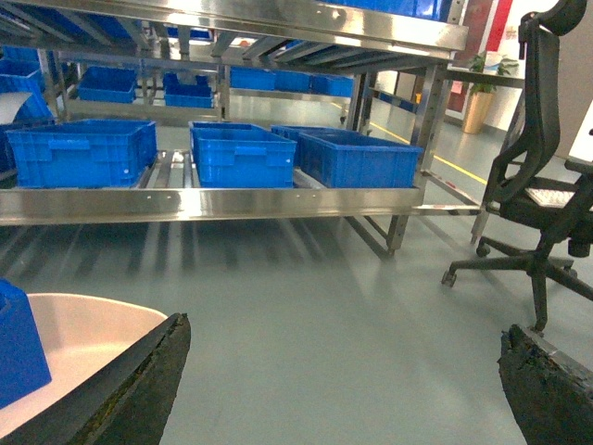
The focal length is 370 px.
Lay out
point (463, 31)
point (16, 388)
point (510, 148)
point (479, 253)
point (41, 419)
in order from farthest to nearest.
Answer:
1. point (479, 253)
2. point (510, 148)
3. point (463, 31)
4. point (16, 388)
5. point (41, 419)

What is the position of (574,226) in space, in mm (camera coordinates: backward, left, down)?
(-1202, -881, -9)

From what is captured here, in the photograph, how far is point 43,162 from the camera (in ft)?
3.616

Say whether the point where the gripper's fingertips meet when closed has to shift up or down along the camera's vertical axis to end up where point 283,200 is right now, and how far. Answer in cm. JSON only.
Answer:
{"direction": "up", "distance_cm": 12.4}

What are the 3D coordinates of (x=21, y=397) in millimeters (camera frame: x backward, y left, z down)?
(-248, 190, 113)

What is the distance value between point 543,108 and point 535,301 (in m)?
0.689

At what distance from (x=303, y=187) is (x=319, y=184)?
127 mm

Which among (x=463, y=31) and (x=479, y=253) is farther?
(x=479, y=253)

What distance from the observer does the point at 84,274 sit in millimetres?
1260

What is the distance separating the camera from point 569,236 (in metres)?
1.259

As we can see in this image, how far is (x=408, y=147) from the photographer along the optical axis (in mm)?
1428

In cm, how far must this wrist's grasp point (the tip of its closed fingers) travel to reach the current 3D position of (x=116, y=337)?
25.1

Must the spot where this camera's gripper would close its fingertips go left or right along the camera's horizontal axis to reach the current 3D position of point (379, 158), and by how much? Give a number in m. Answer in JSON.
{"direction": "right", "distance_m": 0.274}

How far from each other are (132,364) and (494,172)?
1.658 meters

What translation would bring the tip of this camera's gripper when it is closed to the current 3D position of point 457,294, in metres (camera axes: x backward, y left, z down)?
(-1.356, -0.596, 0.233)

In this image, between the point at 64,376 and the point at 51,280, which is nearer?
the point at 64,376

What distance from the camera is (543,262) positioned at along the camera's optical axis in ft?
4.681

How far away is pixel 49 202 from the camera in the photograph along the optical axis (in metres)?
1.035

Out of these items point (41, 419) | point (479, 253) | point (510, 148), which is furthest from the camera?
point (479, 253)

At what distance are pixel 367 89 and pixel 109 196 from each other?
1457 millimetres

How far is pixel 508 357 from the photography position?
0.091 metres

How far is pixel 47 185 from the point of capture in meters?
1.137

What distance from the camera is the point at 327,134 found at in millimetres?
1814

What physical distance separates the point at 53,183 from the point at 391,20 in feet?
3.794

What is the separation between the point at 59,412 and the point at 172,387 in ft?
0.089

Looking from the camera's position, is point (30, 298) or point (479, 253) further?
point (479, 253)

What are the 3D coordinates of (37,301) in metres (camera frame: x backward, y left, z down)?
(-0.274, 0.198, 0.054)
